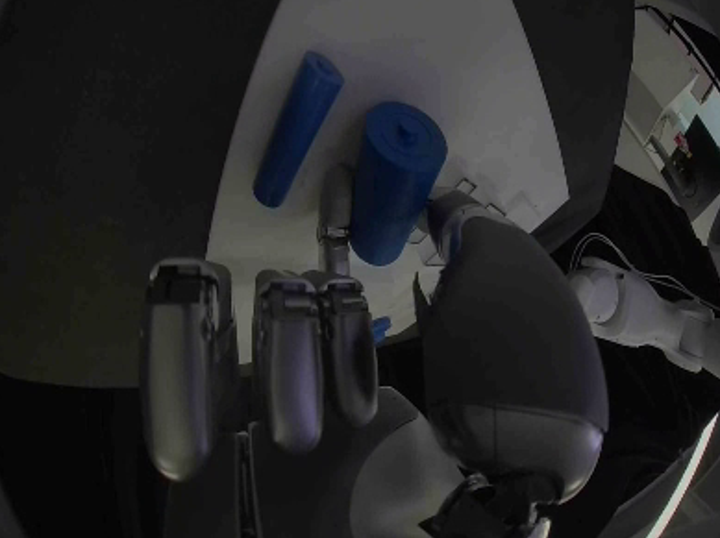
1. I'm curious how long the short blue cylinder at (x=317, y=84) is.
4.8 centimeters.
